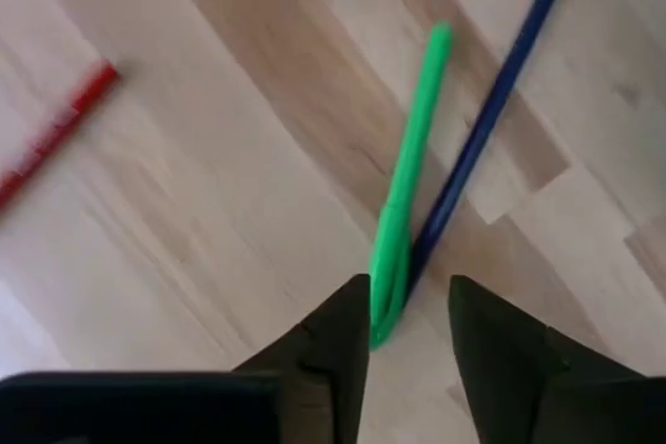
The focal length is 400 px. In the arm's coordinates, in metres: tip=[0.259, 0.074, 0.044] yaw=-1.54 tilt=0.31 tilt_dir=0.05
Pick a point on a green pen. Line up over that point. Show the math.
Green pen: pixel (390, 264)
Going straight down, the gripper lands at: (406, 266)
Error right in the image ≈ -0.007 m
Error up in the image ≈ 0.001 m
Image right, in the arm's axes = (cos(yaw), sin(yaw)) = (cos(-1.54), sin(-1.54)) = (0.031, -1.000)
Image up, in the arm's axes = (-sin(yaw), cos(yaw)) = (1.000, 0.031)
Move = error right · image right + error up · image up = -0.007 · (0.031, -1.000) + 0.001 · (1.000, 0.031) = (0.001, 0.007) m
Target = tip + move = (0.259, 0.074) + (0.001, 0.007) = (0.260, 0.081) m
Length of the move = √(0.001² + 0.007²) = 0.007 m
Lined up already (within 0.02 m)? 0.007 < 0.02, so yes
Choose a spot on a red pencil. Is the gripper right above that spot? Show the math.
Red pencil: pixel (85, 98)
Going straight down, the gripper lands at: (406, 266)
Error right in the image ≈ -0.131 m
Error up in the image ≈ 0.070 m
Image right, in the arm's axes = (cos(yaw), sin(yaw)) = (cos(-1.54), sin(-1.54)) = (0.031, -1.000)
Image up, in the arm's axes = (-sin(yaw), cos(yaw)) = (1.000, 0.031)
Move = error right · image right + error up · image up = -0.131 · (0.031, -1.000) + 0.070 · (1.000, 0.031) = (0.066, 0.133) m
Target = tip + move = (0.259, 0.074) + (0.066, 0.133) = (0.325, 0.207) m
Length of the move = √(0.066² + 0.133²) = 0.148 m
Lined up (within 0.02 m)? 0.148 ≥ 0.02, so no
